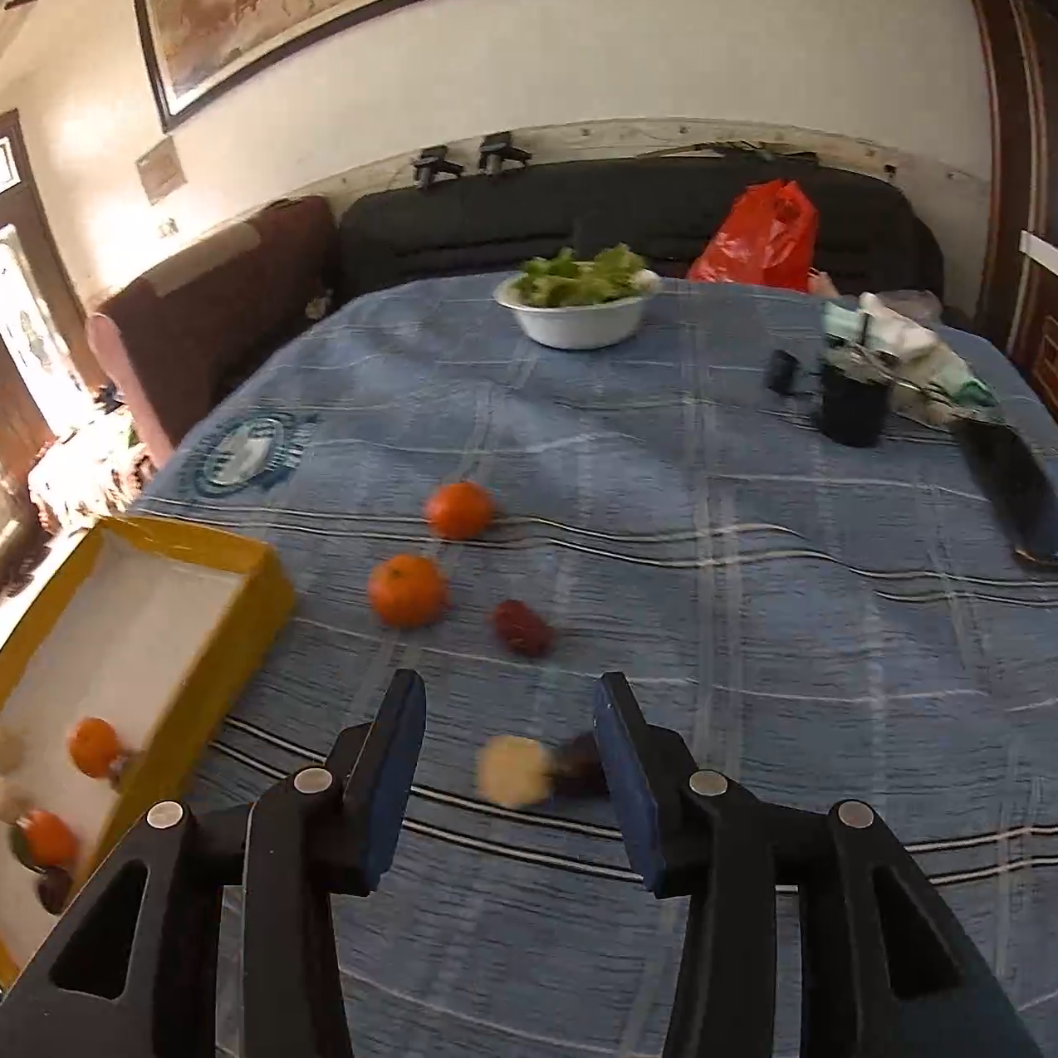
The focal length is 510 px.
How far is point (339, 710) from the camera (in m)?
0.23
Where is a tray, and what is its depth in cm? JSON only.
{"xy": [263, 610], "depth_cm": 25.2}
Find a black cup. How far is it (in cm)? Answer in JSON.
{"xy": [852, 402], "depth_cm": 27.4}
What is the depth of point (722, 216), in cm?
104.1
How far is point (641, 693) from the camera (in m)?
0.21
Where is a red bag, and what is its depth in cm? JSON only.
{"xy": [759, 236], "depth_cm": 74.8}
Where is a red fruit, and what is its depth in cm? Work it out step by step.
Pixel: (519, 627)
Edges: (497, 605), (545, 654)
Size in pixels = sqrt((545 - 497)^2 + (654 - 605)^2) = 69 px
Real size ≈ 3.2 cm
Distance from the camera = focal length * real size / size in pixels = 510 * 3.2 / 69 = 23.7 cm
